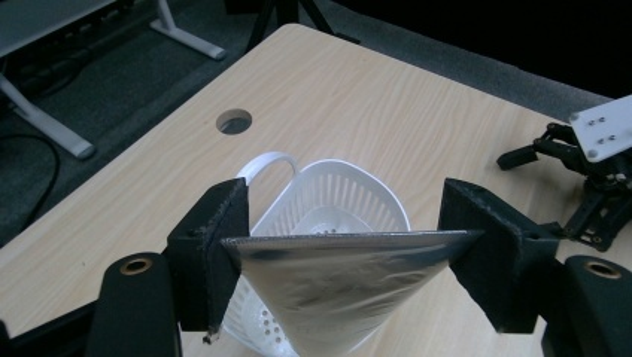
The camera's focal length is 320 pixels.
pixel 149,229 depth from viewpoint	0.354 metres.
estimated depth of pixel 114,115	1.364 metres.
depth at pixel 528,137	0.434 metres.
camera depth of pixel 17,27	1.094 metres.
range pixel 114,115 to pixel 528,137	1.490 metres.
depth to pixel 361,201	0.306 metres.
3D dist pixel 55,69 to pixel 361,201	1.817 metres.
